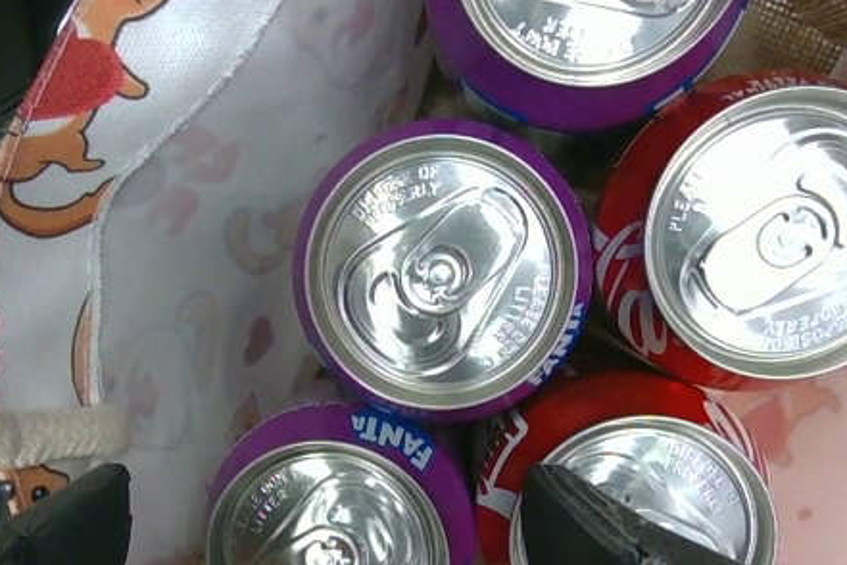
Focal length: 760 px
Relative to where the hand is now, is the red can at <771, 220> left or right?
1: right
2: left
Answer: 1
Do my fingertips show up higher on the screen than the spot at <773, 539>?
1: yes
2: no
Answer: 1
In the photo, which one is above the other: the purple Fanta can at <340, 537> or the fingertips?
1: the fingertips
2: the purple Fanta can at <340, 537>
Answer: 1
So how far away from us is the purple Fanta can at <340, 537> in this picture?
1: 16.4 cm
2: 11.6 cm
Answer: 1
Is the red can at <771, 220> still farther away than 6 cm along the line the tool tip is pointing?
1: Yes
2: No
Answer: 2
